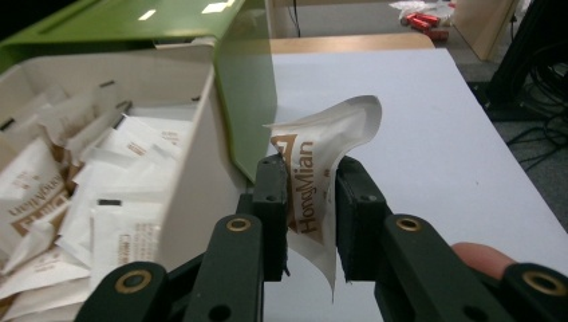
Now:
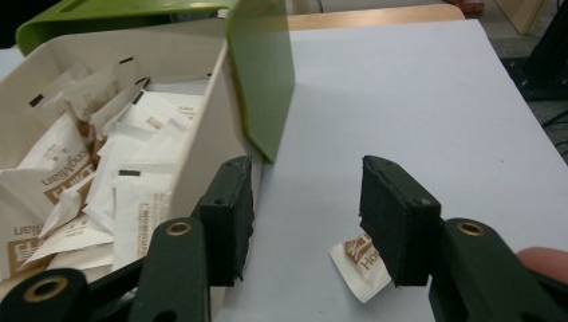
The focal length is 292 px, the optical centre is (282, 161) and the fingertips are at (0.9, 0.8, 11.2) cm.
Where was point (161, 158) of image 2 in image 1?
[143, 186]
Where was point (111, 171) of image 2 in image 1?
[90, 199]
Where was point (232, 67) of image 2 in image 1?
[218, 92]
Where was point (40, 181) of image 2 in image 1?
[7, 211]
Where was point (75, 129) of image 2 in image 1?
[49, 154]
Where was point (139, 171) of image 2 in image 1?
[121, 200]
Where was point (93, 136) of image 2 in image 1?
[68, 161]
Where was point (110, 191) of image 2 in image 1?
[87, 221]
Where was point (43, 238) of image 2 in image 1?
[7, 274]
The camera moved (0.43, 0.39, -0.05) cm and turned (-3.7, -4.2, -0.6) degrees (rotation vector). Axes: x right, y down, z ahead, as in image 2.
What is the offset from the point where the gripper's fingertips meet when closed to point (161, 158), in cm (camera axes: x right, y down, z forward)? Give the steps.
Match in image 1: (143, 186)
Lens distortion: small
With the camera's turn undone = (143, 186) rotated by (3.7, 4.2, 0.6) degrees = (169, 165)
Disparity in x = 169 - 161 = 8 px, too small to triangulate
Depth by eye ≈ 16.2 cm
Right of the camera = (x - centre x) · depth / focal length = (161 - 282) · 16.2 / 292 = -6.7 cm
Down from the camera = (y - centre y) · depth / focal length = (158 - 161) · 16.2 / 292 = -0.2 cm
From the fingertips = (right, down, depth) - fingertips = (-6.7, -0.2, 16.2) - (0.9, 0.8, 11.2) = (-7.6, -1.0, 5.0) cm
Between the fingers? no
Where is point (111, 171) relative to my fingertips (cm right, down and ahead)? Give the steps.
Match in image 1: (90, 199)
Lens distortion: small
With the camera's turn undone = (90, 199) rotated by (3.7, 4.2, 0.6) degrees = (120, 177)
Disparity in x = 120 - 111 = 9 px, too small to triangulate
Depth by eye ≈ 16.1 cm
Right of the camera = (x - centre x) · depth / focal length = (111 - 282) · 16.1 / 292 = -9.4 cm
Down from the camera = (y - centre y) · depth / focal length = (171 - 161) · 16.1 / 292 = 0.6 cm
From the fingertips = (right, down, depth) - fingertips = (-9.4, 0.6, 16.1) - (0.9, 0.8, 11.2) = (-10.3, -0.2, 4.9) cm
Between the fingers? no
